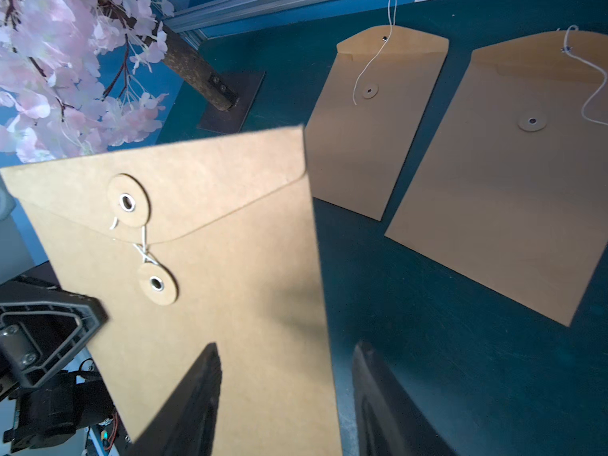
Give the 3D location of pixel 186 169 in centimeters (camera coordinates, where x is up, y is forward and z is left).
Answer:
(2.2, 10.3, 4.7)

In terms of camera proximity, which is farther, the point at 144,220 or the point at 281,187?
the point at 144,220

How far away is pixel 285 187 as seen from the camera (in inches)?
3.74

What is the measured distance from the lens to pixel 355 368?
102 mm

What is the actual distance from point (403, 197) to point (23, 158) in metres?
0.421

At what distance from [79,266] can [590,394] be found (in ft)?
1.279

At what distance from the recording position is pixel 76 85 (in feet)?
0.809

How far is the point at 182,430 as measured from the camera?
6.4 cm

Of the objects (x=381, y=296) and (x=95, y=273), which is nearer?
(x=95, y=273)

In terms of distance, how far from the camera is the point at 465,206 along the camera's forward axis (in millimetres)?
319

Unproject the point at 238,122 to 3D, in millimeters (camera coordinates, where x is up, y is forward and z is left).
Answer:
(207, 540, 138)

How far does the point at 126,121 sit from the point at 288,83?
11.69 inches

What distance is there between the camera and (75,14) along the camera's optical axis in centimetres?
23.6

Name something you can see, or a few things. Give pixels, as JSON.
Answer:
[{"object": "fine white string", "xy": [143, 249]}]

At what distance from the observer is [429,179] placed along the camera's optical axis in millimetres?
343

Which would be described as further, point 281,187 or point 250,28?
point 250,28

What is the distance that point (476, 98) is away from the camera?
13.43 inches

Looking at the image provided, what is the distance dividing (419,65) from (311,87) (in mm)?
178
